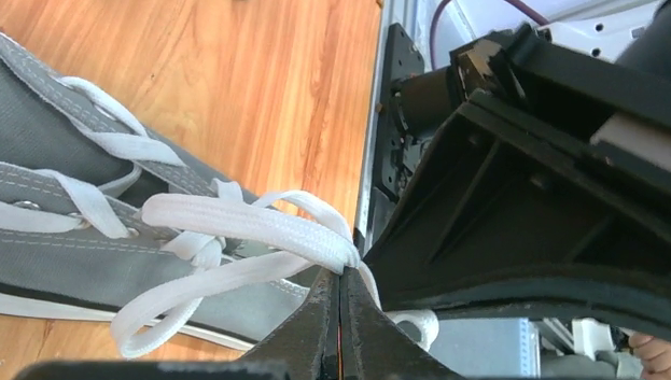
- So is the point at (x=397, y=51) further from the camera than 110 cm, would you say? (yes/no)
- no
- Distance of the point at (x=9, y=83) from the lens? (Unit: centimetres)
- 15.0 cm
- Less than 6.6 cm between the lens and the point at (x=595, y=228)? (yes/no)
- no
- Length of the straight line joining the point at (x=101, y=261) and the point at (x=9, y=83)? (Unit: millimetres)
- 67 mm
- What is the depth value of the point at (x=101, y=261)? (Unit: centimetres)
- 17.4 cm
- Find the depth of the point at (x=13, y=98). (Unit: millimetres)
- 150 mm
